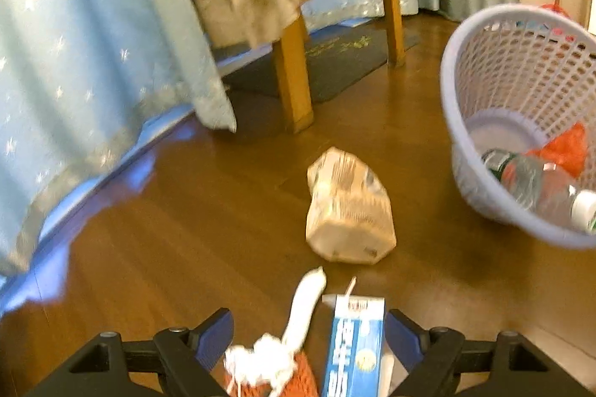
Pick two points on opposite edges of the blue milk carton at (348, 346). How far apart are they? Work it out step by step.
Real span ≈ 5.1 cm
Endpoints: (329, 344), (382, 352)
Span in the image = √((382 − 329)² + (352 − 344)²) = 54 px
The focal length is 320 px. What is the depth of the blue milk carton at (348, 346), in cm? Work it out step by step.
Distance from the camera = focal length × real span / span in the image = 320 × 5.1 / 54 = 30.2 cm
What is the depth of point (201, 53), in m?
0.399
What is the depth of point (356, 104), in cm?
61.1
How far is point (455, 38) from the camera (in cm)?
22.4
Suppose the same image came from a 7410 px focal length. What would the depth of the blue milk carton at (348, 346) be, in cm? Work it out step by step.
Distance from the camera = focal length × real span / span in the image = 7410 × 5.1 / 54 = 699.8 cm
